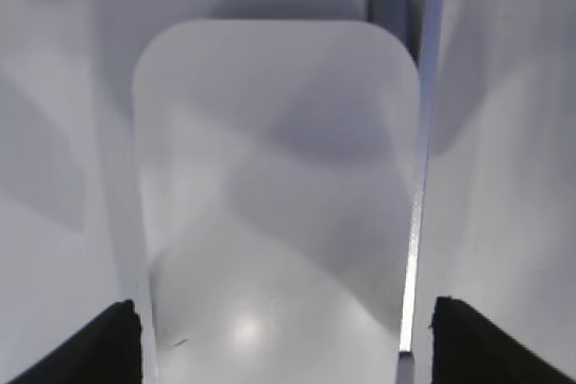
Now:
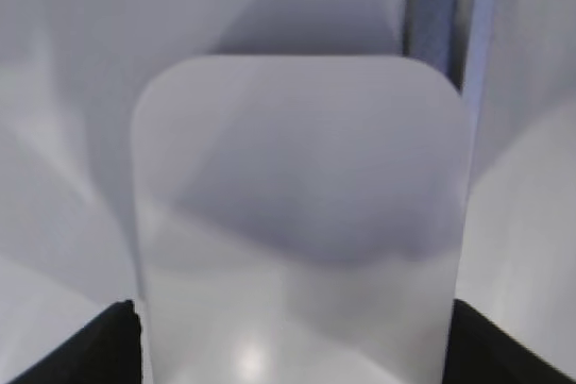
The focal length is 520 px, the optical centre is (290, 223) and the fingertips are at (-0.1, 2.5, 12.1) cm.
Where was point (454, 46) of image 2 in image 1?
[411, 18]
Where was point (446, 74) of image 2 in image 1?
[403, 41]
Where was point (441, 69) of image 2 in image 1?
[401, 39]
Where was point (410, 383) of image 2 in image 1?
[376, 310]
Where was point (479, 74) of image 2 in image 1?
[434, 43]
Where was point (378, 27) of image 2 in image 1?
[346, 0]
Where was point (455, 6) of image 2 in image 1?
out of view
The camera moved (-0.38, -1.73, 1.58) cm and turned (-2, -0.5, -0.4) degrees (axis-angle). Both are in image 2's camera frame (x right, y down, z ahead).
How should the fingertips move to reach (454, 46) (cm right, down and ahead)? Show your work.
Same point in image 1: (411, 18)
Lens distortion: small
Without the rotation = (411, 18) rotated by (2, 0.5, 0.4) degrees = (419, -3)
Shift in y = -3 - 46 = -49 px
Pixels from centre = -3 - 223 = -226 px
Depth = (focal length · move down - pixels from centre · move ahead) / shift = (520 · (-1.73) - (-226) · 1.58) / (-49) = (-899.6 - (-357.08)) / (-49) = -542.52 / (-49) = 11.1 cm
Right of the camera = (x - centre x) · depth / focal length = (454 - 290) · 11.1 / 520 = 3.5 cm
Down from the camera = (y - centre y) · depth / focal length = (46 - 223) · 11.1 / 520 = -3.8 cm
Offset = (right, down, depth) - fingertips = (3.5, -3.8, 11.1) - (-0.1, 2.5, 12.1) = (3.6, -6.3, -1.0) cm
Between the fingers? no
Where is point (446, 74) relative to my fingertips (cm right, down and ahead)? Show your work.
Same point in image 1: (403, 41)
Lens distortion: small
Without the rotation = (403, 41) rotated by (2, 0.5, 0.4) degrees = (411, 21)
Shift in y = 21 - 74 = -53 px
Pixels from centre = 21 - 223 = -202 px
Depth = (focal length · move down - pixels from centre · move ahead) / shift = (520 · (-1.73) - (-202) · 1.58) / (-53) = (-899.6 - (-319.16)) / (-53) = -580.44 / (-53) = 11.0 cm
Right of the camera = (x - centre x) · depth / focal length = (446 - 290) · 11.0 / 520 = 3.3 cm
Down from the camera = (y - centre y) · depth / focal length = (74 - 223) · 11.0 / 520 = -3.2 cm
Offset = (right, down, depth) - fingertips = (3.3, -3.2, 11.0) - (-0.1, 2.5, 12.1) = (3.4, -5.7, -1.1) cm
Between the fingers? no
